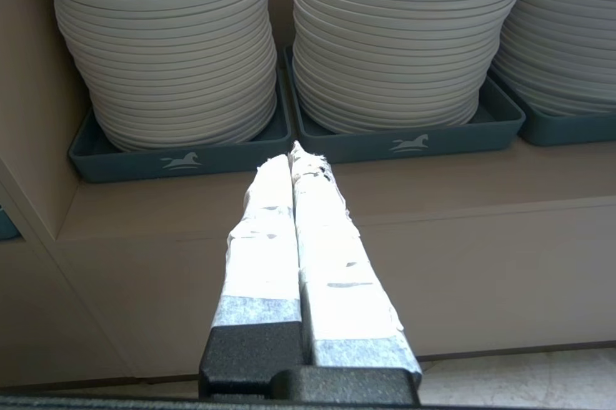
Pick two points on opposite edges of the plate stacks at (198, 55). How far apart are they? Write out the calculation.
True span ≈ 21.3 cm
Edges: (72, 55), (275, 55)
Span in the image = 275 - 72 = 203 px
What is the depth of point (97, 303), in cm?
46.4
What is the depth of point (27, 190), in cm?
36.7
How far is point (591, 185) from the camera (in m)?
0.399
